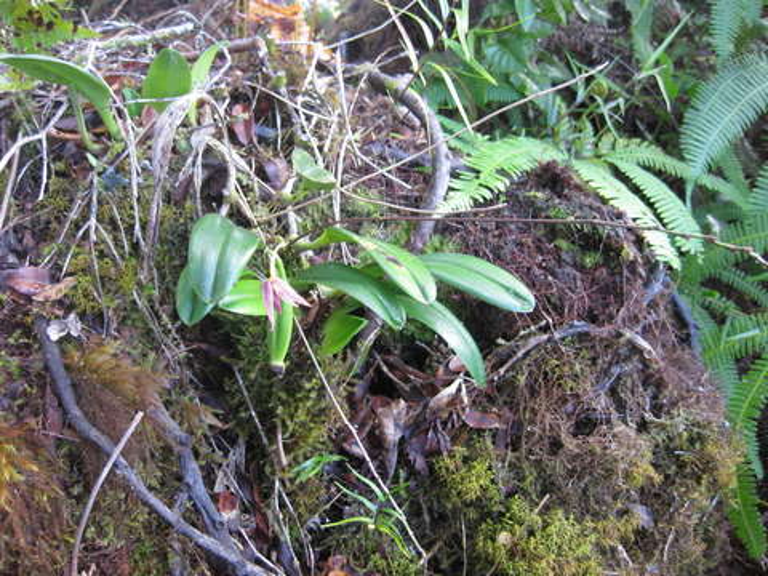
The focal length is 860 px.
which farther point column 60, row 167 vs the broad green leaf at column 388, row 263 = Point column 60, row 167
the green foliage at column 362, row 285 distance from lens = 615 mm
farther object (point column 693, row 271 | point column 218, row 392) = Point column 693, row 271
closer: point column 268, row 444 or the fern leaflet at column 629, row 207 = Point column 268, row 444
